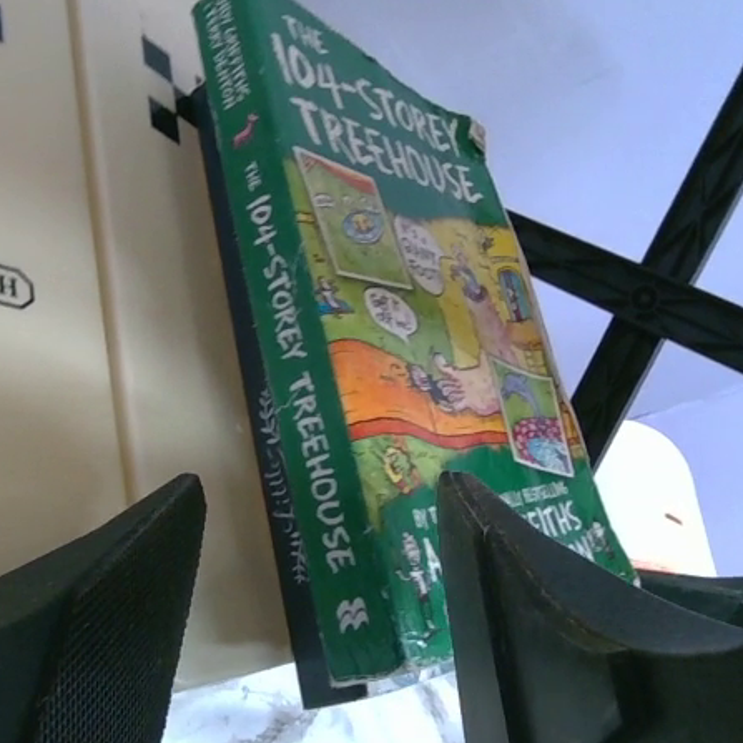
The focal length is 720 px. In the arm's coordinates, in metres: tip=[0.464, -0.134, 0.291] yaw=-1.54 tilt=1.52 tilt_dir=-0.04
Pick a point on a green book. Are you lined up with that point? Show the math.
Green book: pixel (398, 338)
Where the gripper would land if it went straight down: (178, 537)
Error right in the picture ~ 0.030 m
Error up in the picture ~ 0.058 m
Picture right, in the arm's axes = (cos(yaw), sin(yaw)) = (cos(-1.54), sin(-1.54)) = (0.031, -1.000)
Picture up, in the arm's axes = (-sin(yaw), cos(yaw)) = (1.000, 0.031)
Move = error right * picture right + error up * picture up = 0.030 * (0.031, -1.000) + 0.058 * (1.000, 0.031) = (0.059, -0.028) m
New position = tip + move = (0.464, -0.134) + (0.059, -0.028) = (0.523, -0.162) m
Distance to move = sqrt(0.059**2 + (-0.028)**2) = 0.065 m
Lined up (within 0.02 m)? 0.065 >= 0.02, so no
